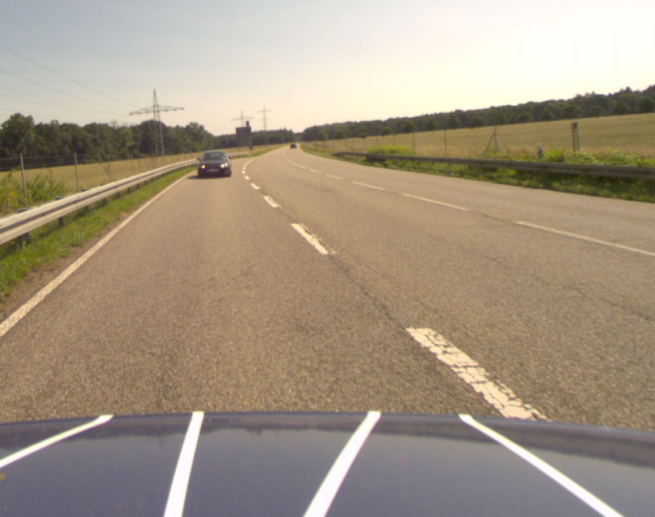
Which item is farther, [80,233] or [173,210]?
[173,210]

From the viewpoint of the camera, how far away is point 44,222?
757 centimetres

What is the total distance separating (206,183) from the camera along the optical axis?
22893mm

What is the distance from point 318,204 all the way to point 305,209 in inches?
49.7

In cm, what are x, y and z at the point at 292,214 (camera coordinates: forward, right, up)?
(1293, -96, 107)

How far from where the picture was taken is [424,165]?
29.5 m

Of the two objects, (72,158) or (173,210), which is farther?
(72,158)

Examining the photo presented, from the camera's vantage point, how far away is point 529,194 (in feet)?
57.6

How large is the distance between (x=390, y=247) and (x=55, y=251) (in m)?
5.41

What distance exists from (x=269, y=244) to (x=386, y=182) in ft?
47.2

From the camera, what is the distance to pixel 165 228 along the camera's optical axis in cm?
1053

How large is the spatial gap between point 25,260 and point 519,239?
811 cm

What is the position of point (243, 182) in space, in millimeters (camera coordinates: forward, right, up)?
(23250, -3897, 3309)

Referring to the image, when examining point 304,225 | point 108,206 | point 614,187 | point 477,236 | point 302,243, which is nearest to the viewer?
point 302,243

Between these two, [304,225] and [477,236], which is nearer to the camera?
[477,236]

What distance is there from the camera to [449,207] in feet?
47.1

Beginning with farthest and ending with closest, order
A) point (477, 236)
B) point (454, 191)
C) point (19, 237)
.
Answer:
1. point (454, 191)
2. point (477, 236)
3. point (19, 237)

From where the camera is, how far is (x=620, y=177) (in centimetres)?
1564

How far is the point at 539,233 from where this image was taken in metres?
10.6

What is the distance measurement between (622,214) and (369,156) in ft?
91.1

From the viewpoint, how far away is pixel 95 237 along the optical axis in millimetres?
8946

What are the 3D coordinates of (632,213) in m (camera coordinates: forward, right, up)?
(13.25, 6.28, 1.14)

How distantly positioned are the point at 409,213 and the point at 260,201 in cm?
465
